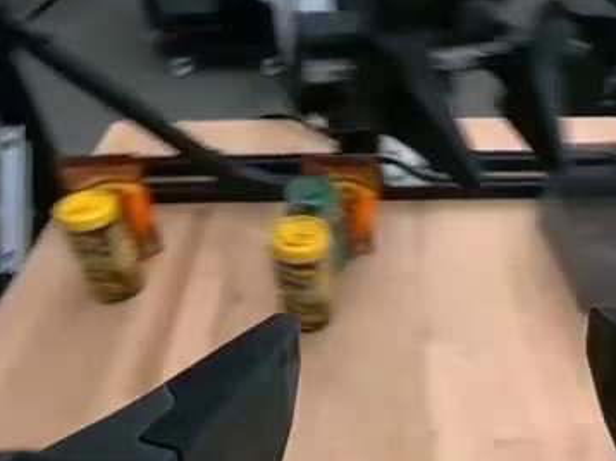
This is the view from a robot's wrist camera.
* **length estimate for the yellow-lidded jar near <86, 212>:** 11 centimetres
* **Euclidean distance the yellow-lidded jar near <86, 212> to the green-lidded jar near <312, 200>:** 20 centimetres
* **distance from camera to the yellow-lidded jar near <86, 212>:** 48 centimetres
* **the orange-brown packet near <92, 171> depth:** 53 centimetres
